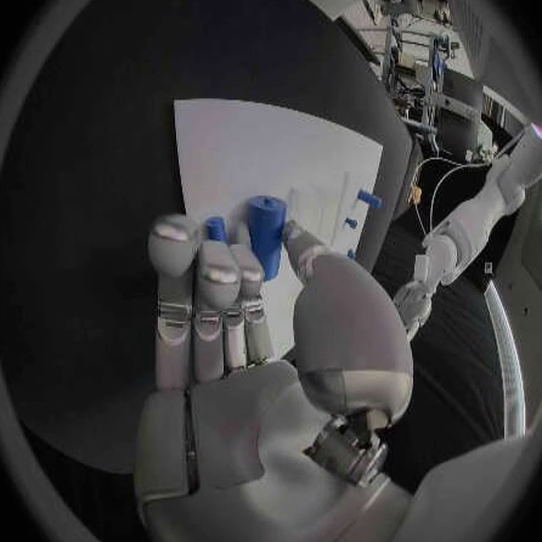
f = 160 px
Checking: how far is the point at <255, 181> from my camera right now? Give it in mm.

141 mm

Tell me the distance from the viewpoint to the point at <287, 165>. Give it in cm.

15.3 cm

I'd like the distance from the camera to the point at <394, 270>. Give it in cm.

139.9 cm

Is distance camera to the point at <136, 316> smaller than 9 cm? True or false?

false

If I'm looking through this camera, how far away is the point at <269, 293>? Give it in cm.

21.9 cm

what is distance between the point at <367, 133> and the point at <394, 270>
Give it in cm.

162.8 cm

